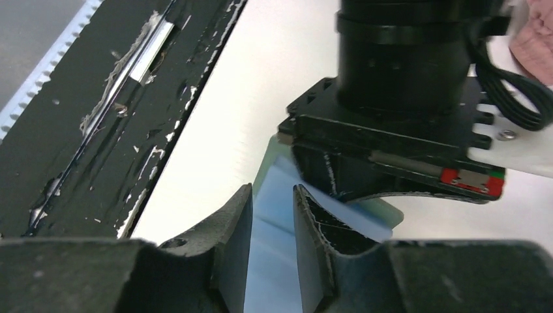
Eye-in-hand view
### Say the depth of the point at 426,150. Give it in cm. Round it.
about 11 cm

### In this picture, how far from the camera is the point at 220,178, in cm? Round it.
about 24 cm

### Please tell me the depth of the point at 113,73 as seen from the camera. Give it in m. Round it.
about 0.25 m

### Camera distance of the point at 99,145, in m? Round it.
about 0.23 m

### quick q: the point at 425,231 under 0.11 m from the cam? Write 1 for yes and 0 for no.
0

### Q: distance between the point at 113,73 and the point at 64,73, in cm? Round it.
about 4 cm

